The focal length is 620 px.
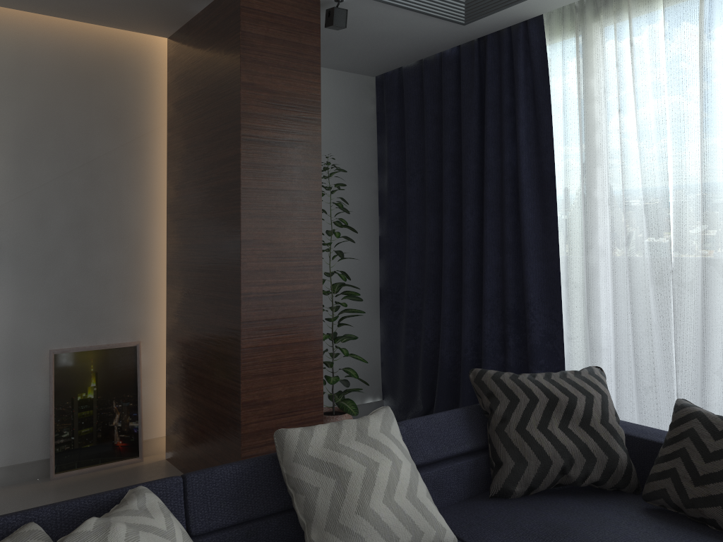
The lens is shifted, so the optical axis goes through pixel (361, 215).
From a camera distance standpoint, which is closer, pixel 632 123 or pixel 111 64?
pixel 632 123

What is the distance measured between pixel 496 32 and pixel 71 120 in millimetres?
2588

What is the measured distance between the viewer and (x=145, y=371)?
12.4 feet

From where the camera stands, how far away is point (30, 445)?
3415 mm

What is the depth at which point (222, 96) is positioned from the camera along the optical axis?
314 cm

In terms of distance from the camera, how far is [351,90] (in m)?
4.65

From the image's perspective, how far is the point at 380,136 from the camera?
4757mm

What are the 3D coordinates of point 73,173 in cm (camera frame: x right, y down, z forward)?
(-166, -24, 361)

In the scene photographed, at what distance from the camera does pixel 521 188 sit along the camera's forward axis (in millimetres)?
3614

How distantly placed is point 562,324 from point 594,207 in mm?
665

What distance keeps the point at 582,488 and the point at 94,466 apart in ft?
8.68

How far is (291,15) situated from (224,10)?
34 cm

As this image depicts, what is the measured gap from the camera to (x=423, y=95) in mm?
4314

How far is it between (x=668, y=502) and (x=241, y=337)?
1.84m

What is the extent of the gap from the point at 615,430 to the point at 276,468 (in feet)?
4.33

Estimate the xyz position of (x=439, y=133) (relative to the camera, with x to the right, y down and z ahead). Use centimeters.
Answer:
(53, -56, 426)

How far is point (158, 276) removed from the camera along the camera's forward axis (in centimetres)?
387

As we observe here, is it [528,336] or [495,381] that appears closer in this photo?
[495,381]

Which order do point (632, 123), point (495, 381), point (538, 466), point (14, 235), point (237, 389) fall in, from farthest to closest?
point (14, 235)
point (632, 123)
point (237, 389)
point (495, 381)
point (538, 466)

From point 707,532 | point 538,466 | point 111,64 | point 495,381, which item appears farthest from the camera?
point 111,64

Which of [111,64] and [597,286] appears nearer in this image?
[597,286]

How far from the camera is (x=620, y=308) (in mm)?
3213

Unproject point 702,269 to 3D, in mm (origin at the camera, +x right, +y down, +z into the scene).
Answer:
(1546, 247, 2825)
